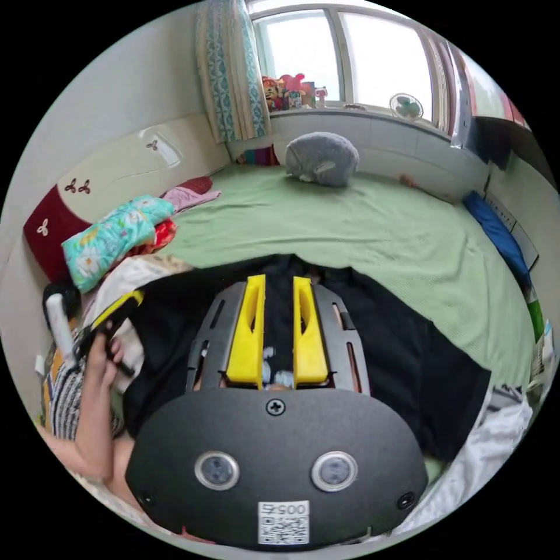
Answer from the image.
**Question:** Camera distance of the green bed at (373,233) (centimeters)? Digits only.
**Answer:** 42.5

**Question:** Depth-wise, which is further back, the point at (401,339) or the point at (326,168)?
**Answer:** point at (326,168)

**Question:** Report the depth value at the point at (300,221). Give it in centimeters. Digits only.
**Answer:** 48.7

**Question:** Work out which of the point at (350,343) and the point at (378,234) is closer to the camera.
**Answer:** point at (350,343)

**Question:** Which is the closer of the two, the point at (321,233) or the point at (322,342)?
**Answer:** point at (322,342)

